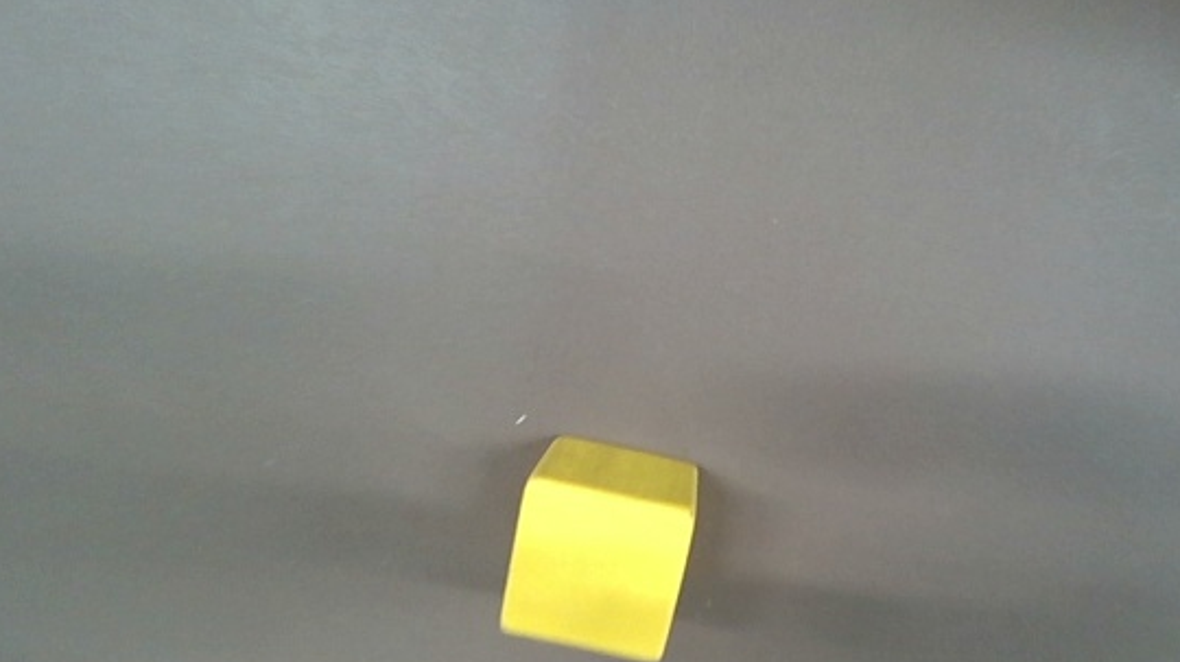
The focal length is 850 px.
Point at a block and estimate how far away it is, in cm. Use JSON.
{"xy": [602, 551], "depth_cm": 24.2}
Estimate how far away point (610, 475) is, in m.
0.256
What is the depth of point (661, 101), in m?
0.260
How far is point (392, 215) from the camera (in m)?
0.270
